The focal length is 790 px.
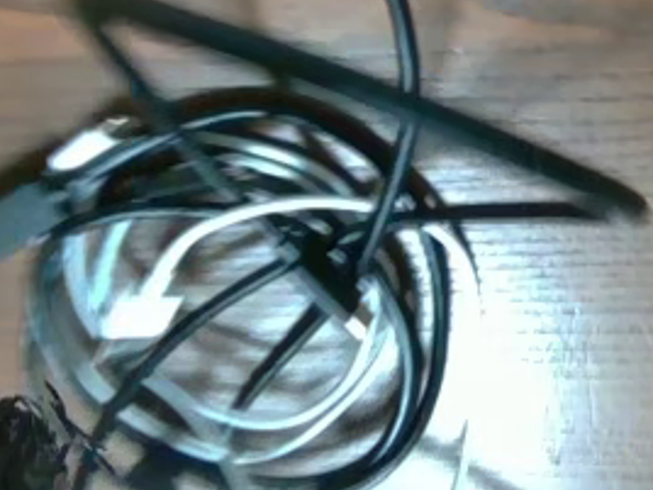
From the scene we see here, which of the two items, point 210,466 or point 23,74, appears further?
point 210,466

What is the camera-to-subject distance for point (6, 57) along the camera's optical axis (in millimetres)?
212

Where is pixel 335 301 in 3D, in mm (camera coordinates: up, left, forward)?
(-15, -3, 213)

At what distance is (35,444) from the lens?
96 millimetres

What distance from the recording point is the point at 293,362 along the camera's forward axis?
0.240 meters

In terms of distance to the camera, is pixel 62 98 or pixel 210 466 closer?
pixel 62 98

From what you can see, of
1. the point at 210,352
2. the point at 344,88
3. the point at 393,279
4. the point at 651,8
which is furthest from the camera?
the point at 210,352

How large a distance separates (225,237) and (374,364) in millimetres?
56

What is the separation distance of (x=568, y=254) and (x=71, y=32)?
0.461 feet

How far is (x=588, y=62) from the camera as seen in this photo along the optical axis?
184 millimetres

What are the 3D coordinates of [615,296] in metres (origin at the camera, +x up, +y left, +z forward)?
(-0.014, -0.080, 0.211)

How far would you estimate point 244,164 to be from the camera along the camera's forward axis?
0.210 metres

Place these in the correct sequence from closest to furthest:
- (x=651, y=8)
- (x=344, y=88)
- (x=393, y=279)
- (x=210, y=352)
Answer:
(x=651, y=8), (x=344, y=88), (x=393, y=279), (x=210, y=352)

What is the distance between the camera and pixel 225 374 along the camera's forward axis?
247mm

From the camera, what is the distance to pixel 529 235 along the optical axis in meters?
0.207

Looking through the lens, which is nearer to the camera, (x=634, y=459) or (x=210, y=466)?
(x=634, y=459)

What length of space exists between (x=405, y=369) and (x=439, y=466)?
4.4cm

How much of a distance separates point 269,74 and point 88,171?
2.13 inches

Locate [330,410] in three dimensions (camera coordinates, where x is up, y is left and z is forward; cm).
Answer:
(-5.0, -0.2, 24.4)

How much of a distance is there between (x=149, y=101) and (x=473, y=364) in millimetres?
115

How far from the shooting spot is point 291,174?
0.209 meters

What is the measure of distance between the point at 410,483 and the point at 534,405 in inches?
1.95

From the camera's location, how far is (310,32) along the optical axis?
0.635ft
